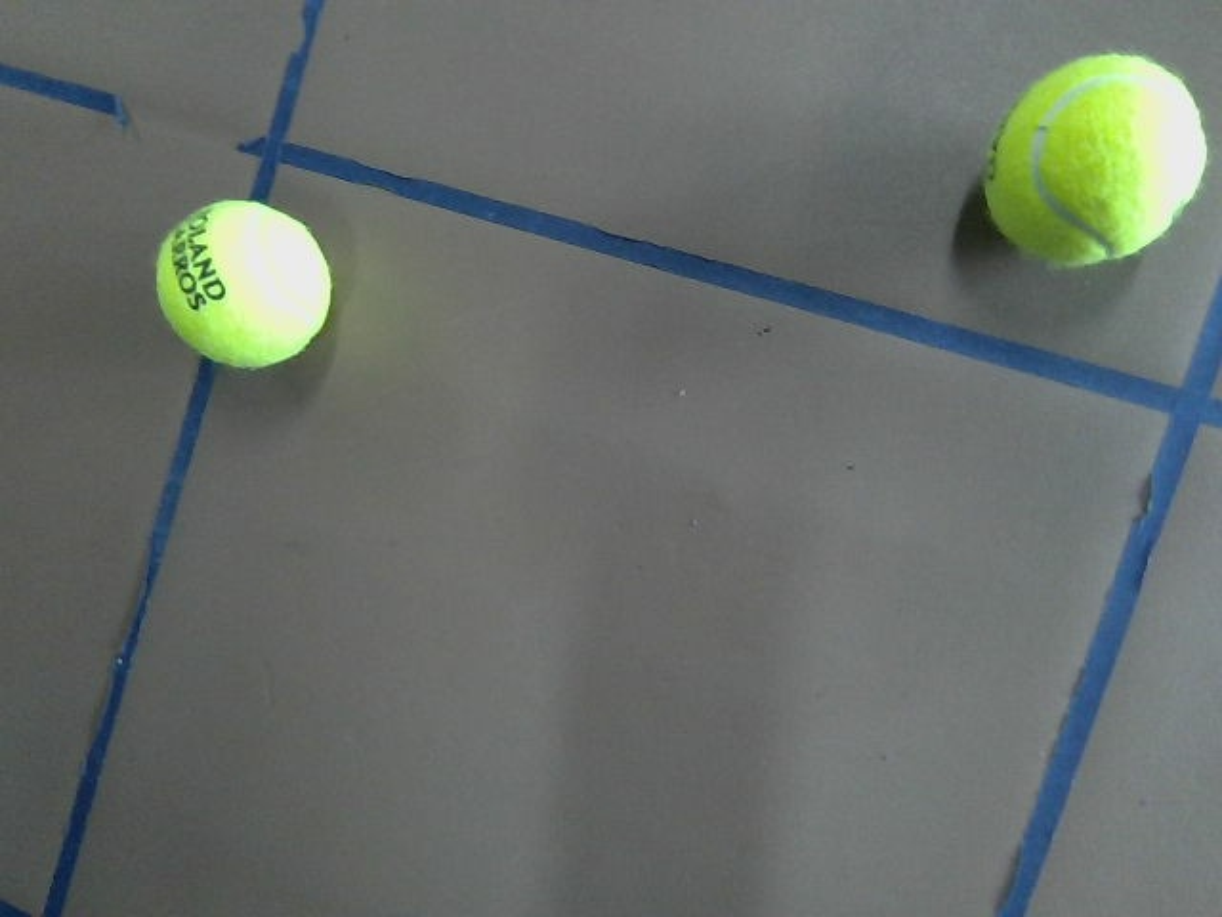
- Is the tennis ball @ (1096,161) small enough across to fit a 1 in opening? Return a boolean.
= False
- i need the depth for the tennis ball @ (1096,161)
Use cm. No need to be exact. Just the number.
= 28
